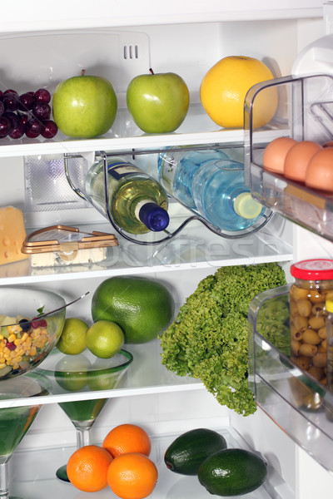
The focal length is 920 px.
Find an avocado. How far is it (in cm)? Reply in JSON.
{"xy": [232, 472], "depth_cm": 129.5}
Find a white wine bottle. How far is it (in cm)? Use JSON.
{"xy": [128, 196], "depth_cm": 120.3}
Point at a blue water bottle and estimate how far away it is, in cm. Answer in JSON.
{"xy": [211, 188], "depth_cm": 118.2}
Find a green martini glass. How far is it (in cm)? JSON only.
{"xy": [84, 382], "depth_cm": 131.6}
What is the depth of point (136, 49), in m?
1.317
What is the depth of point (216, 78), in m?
1.174
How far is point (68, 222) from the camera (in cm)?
137.9
